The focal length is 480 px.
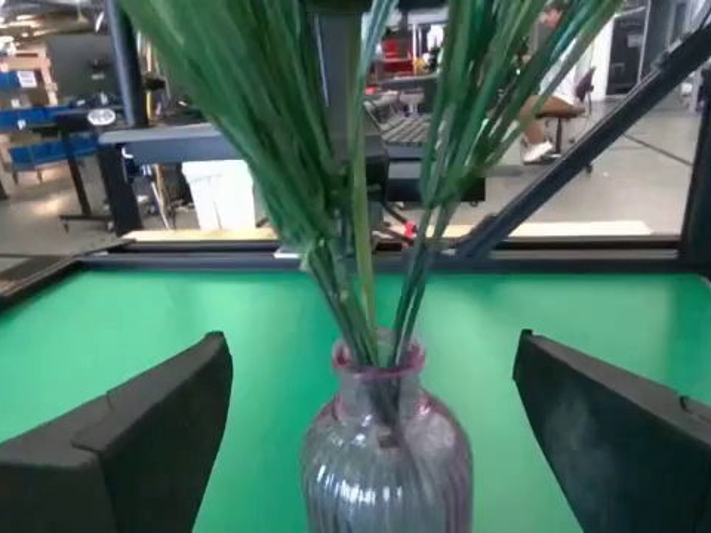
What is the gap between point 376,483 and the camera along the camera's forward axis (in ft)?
0.477

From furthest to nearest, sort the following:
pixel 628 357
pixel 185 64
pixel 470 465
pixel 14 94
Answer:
pixel 14 94
pixel 628 357
pixel 470 465
pixel 185 64

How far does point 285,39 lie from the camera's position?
10.7 centimetres

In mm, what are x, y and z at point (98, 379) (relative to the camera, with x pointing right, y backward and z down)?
(-209, -378, 92)

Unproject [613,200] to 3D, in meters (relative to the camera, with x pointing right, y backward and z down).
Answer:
(1.872, -3.556, -0.478)

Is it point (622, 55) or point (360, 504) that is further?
point (622, 55)

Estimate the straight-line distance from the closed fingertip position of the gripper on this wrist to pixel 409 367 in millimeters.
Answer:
44

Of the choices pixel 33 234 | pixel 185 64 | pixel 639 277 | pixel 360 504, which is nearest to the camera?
pixel 185 64

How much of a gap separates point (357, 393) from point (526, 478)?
0.163 meters

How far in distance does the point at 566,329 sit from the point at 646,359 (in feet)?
0.202

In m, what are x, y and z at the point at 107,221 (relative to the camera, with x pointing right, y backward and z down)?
(-2.079, -3.913, -0.378)

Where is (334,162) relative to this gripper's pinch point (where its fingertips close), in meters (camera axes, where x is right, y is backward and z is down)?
(-0.011, -0.015, -0.047)

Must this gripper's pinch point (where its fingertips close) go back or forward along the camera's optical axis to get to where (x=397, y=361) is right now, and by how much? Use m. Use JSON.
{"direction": "forward", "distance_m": 0.042}

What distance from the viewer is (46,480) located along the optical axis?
0.046m

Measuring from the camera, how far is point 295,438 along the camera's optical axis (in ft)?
0.986

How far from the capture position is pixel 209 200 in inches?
123.26

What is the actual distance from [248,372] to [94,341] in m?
0.175

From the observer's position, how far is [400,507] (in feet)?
0.475

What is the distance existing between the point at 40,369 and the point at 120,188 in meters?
2.087

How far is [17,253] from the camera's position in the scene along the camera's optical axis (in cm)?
346.7

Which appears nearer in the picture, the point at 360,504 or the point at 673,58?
the point at 360,504

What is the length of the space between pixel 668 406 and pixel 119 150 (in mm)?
1041

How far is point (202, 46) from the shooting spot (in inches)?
4.06

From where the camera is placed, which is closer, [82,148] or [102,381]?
[102,381]

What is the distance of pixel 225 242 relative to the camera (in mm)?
643

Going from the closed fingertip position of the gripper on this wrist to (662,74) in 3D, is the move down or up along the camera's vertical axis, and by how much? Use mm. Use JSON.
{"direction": "up", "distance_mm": 187}

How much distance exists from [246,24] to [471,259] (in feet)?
1.478
